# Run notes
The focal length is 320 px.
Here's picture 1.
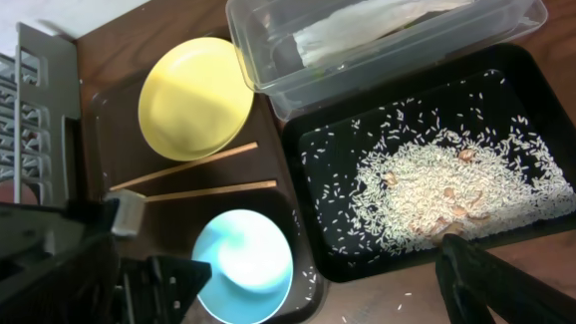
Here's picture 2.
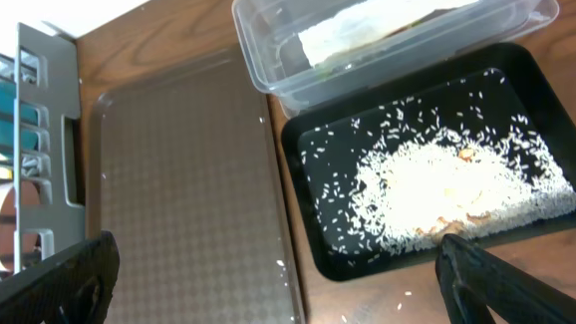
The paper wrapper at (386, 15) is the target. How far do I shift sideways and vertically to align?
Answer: 13.7 centimeters to the right, 5.0 centimeters up
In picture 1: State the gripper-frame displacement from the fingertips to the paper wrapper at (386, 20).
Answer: 13.7 centimeters to the right, 4.4 centimeters up, 35.2 centimeters forward
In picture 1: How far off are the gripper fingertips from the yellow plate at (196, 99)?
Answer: 41.2 centimeters
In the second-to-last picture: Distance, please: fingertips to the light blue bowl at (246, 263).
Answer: 31.5 centimeters
